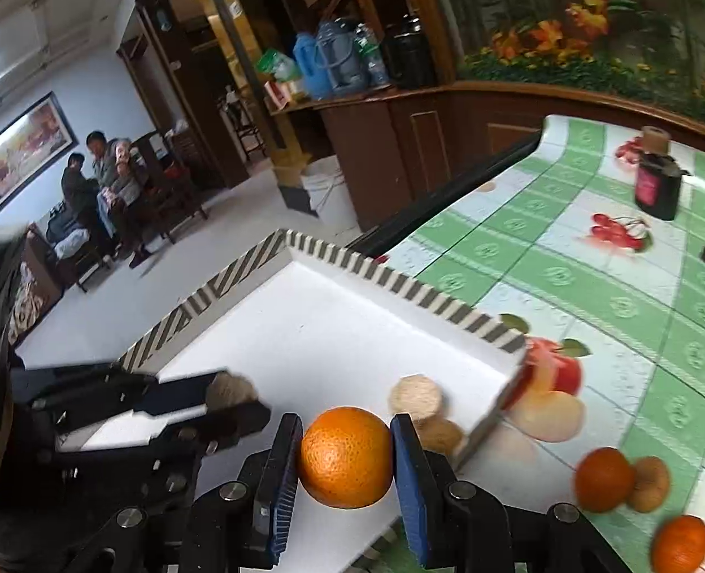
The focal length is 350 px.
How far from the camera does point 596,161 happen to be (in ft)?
1.200

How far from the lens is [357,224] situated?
1.919 metres

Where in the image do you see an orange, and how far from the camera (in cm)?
(347,458), 9.3 cm

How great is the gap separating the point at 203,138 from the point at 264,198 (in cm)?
113.7

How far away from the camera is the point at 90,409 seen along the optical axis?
0.404ft

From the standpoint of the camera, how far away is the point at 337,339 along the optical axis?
0.779 feet

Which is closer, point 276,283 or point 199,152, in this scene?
point 276,283

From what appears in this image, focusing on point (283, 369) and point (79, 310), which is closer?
point (283, 369)

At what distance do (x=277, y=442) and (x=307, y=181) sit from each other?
73.42 inches

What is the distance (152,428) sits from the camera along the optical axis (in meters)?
0.212

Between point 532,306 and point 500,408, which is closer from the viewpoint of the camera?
point 500,408

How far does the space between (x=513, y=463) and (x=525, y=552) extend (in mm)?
108

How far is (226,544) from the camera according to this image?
52mm

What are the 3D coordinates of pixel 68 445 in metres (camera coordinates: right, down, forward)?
(-0.234, 0.120, 0.192)

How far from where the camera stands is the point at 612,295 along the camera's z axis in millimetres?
208

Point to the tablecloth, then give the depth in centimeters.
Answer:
(619, 303), 20.1 centimeters

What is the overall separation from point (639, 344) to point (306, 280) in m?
0.262

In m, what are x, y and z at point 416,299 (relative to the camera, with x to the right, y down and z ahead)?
(0.040, 0.008, 0.218)

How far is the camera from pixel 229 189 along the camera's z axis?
3.400 meters
